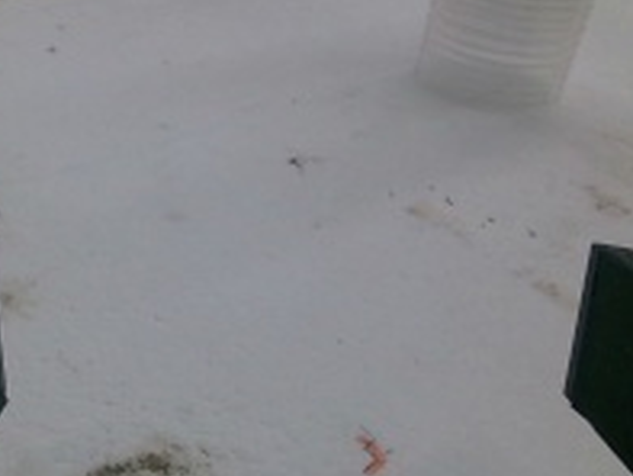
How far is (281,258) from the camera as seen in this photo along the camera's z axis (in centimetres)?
22.0

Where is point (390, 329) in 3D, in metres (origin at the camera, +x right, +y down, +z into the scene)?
(0.020, 0.026, 0.200)

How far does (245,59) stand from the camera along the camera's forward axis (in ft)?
1.192

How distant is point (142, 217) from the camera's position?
229 millimetres

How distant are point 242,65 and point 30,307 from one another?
0.668ft

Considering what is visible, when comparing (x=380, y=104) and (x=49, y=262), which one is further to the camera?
(x=380, y=104)

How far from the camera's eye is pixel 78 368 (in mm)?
170

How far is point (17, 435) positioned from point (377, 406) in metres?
0.086

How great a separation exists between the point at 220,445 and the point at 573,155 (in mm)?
218

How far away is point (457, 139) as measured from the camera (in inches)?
12.23

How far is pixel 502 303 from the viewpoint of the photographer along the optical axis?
0.714ft

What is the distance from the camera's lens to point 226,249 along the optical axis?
8.69 inches

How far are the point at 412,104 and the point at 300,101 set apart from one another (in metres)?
0.053

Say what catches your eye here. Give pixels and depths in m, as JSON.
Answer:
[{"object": "small red fleck", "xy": [374, 455], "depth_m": 0.162}]

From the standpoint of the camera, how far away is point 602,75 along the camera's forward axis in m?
0.404

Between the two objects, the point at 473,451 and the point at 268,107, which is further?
the point at 268,107

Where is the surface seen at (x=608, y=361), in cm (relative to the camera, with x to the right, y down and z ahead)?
(4.1, 1.8, 10.4)

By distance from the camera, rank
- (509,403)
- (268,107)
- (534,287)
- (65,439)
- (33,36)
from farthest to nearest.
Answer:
(33,36), (268,107), (534,287), (509,403), (65,439)
